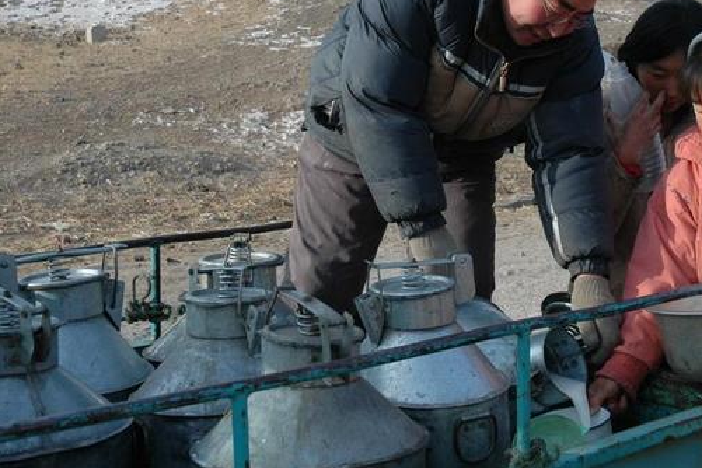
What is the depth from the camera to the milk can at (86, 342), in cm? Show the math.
Opposite edges: (58, 266), (122, 400)
Real size across the view ≈ 32.9 cm
Size in the image = √((122 - 58)² + (400 - 266)²) = 148 px
Focal length ≈ 1240 px
Depth = focal length · real size / size in the image = 1240 · 32.9 / 148 = 275.6 cm
